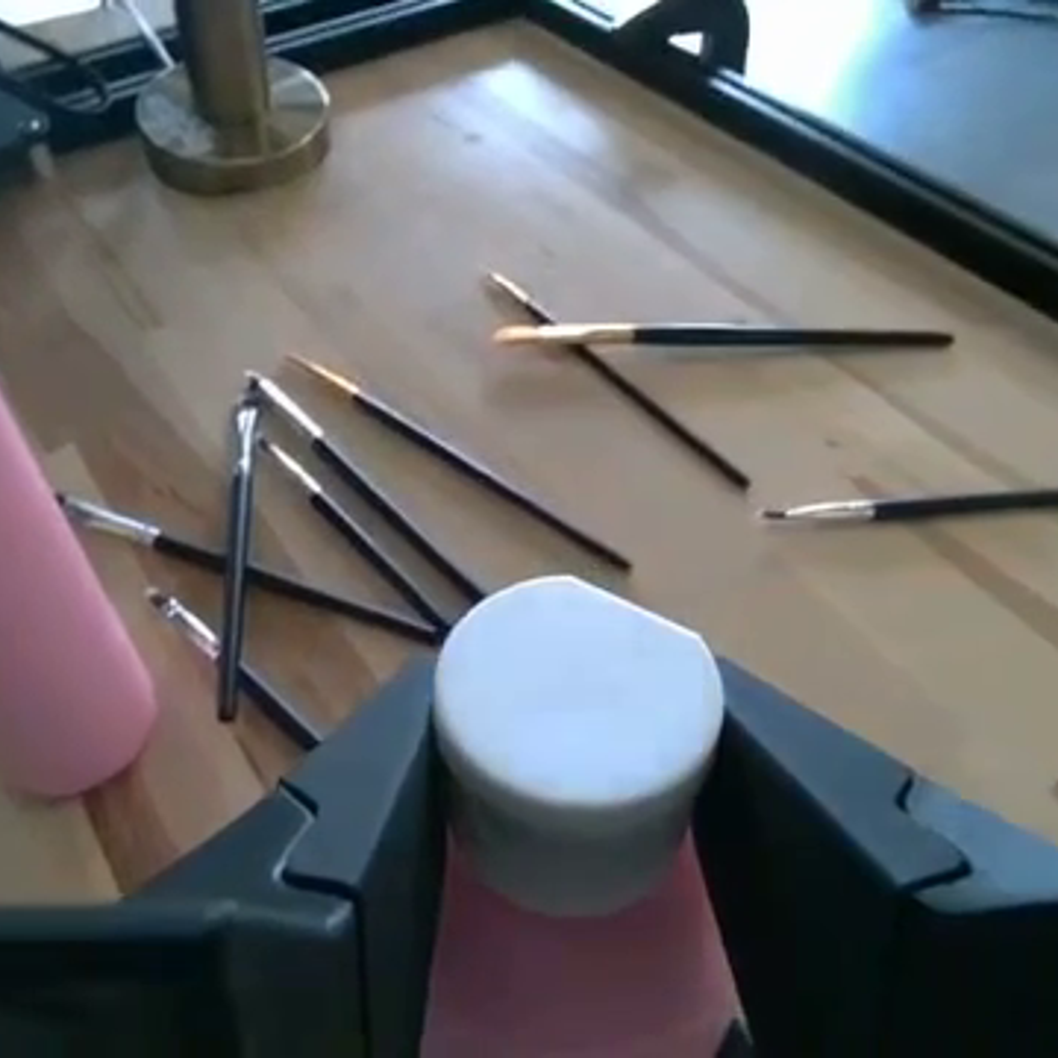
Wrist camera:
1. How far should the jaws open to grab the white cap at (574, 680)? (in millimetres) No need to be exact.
That'd be about 24 mm.
